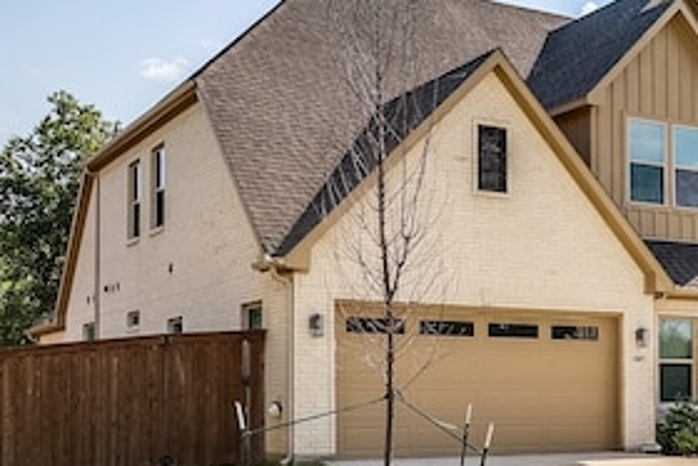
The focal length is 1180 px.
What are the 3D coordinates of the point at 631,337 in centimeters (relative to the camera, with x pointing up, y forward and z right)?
(-178, 1963, 479)

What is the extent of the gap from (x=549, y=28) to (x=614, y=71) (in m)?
5.10

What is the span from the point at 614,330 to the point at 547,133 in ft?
11.9

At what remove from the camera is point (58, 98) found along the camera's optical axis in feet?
139

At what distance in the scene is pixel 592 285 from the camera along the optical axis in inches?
760

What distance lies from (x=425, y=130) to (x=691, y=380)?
7.30 m

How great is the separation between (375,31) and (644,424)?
30.0 feet

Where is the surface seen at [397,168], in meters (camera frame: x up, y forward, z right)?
(0.98, 17.85, 0.74)

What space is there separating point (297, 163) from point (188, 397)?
13.4 feet

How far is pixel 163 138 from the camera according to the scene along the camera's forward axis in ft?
74.9

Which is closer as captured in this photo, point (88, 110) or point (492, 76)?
point (492, 76)

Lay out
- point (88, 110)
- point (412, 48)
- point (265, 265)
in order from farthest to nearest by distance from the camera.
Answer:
point (88, 110) > point (412, 48) > point (265, 265)

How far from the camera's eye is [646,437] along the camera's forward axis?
1969cm

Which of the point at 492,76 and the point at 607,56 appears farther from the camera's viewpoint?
the point at 607,56

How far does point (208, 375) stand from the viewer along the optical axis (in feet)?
58.4

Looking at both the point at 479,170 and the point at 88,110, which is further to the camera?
the point at 88,110

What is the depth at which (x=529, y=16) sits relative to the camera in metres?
26.2

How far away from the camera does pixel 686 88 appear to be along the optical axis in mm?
22382

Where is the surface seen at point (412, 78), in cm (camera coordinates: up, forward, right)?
(264, 2012, 109)

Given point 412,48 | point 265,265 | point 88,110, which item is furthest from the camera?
point 88,110

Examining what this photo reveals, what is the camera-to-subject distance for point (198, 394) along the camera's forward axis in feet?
58.3

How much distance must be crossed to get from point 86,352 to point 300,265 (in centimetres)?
353

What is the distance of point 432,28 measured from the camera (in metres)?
23.4
